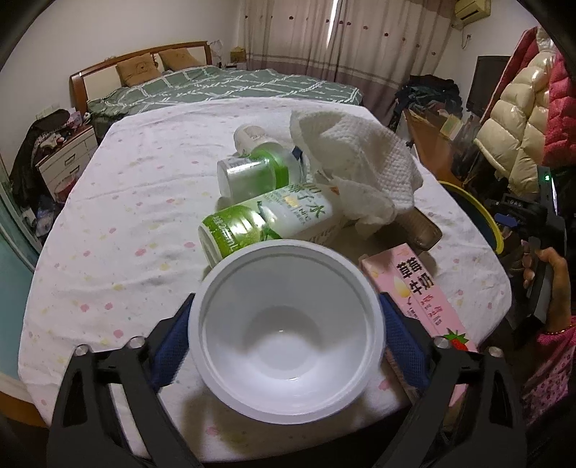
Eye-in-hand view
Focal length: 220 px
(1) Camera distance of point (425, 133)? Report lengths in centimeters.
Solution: Depth: 123.3 cm.
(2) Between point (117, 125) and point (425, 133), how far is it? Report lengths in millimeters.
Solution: approx 1723 mm
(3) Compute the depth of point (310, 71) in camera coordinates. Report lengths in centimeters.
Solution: Depth: 247.4 cm.
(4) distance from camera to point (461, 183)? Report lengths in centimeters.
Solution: About 76.6 cm.
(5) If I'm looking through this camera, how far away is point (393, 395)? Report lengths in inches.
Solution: About 4.6 in from the camera.
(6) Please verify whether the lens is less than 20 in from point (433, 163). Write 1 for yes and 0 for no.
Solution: 0
